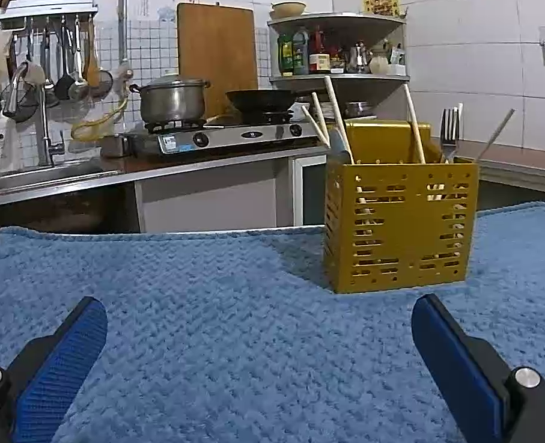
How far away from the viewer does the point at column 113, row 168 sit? about 112.8 cm
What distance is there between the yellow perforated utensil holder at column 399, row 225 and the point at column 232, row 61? about 163.0 cm
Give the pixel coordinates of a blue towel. column 196, row 324
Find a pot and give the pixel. column 172, row 100
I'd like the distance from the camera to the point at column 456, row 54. about 156.0 cm
